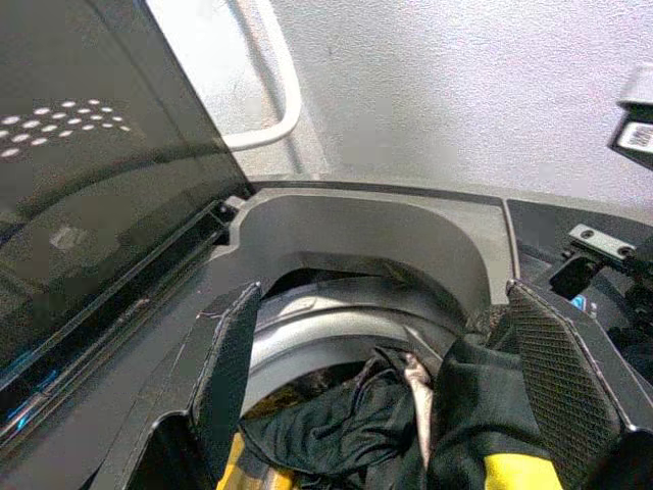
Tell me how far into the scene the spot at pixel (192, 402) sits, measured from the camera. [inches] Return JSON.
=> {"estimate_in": 2.7}
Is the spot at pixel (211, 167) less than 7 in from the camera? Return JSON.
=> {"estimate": false}
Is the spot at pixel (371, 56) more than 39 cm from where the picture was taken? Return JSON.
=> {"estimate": true}
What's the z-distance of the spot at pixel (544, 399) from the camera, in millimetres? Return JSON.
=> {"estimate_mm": 88}
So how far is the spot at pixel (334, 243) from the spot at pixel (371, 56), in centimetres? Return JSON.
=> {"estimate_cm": 39.7}
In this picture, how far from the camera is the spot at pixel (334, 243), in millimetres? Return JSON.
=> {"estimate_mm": 416}
